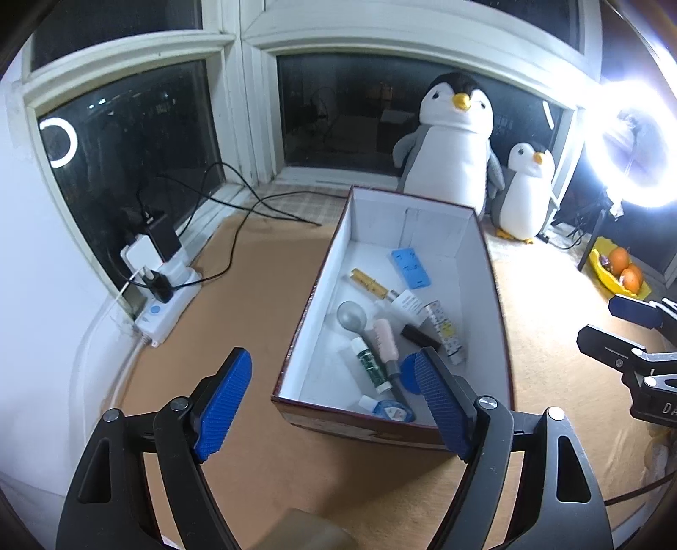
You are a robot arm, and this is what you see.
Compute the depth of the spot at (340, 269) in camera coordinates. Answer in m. Around 0.386 metres.
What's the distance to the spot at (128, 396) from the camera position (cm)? Around 23.7 centimetres.
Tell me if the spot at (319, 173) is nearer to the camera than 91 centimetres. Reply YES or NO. YES.
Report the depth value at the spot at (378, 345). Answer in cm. Around 29.7 centimetres.
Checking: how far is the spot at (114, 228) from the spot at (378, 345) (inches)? Around 14.8 inches.
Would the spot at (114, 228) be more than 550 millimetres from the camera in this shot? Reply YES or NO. NO.
